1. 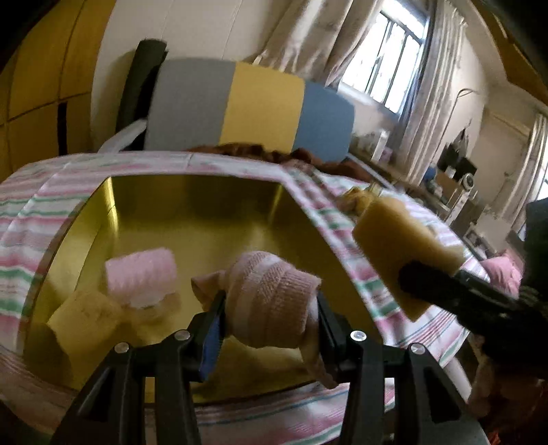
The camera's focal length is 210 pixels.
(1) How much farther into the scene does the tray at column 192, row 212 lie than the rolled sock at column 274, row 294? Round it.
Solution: 19 cm
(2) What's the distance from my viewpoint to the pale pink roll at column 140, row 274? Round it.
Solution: 15 cm
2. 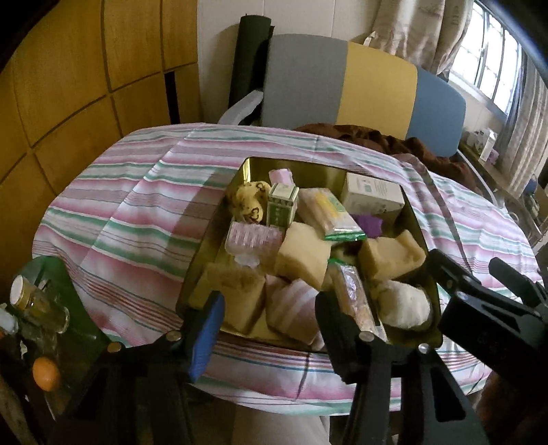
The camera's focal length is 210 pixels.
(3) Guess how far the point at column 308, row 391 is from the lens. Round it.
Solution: 17 cm
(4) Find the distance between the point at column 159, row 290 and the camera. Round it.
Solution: 23 cm
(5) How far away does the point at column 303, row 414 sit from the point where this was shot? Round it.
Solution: 17 cm
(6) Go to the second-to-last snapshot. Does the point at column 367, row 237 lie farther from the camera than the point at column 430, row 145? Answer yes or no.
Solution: No
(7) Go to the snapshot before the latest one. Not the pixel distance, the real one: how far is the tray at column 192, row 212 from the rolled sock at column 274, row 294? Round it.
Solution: 23 cm
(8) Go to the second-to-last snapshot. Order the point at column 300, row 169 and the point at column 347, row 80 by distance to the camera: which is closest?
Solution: The point at column 300, row 169
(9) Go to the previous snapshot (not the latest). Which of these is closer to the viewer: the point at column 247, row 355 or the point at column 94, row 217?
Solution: The point at column 247, row 355
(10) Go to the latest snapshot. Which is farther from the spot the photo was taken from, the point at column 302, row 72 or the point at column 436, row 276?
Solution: The point at column 302, row 72
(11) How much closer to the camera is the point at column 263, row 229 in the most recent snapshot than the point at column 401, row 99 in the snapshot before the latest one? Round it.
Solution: 108 cm
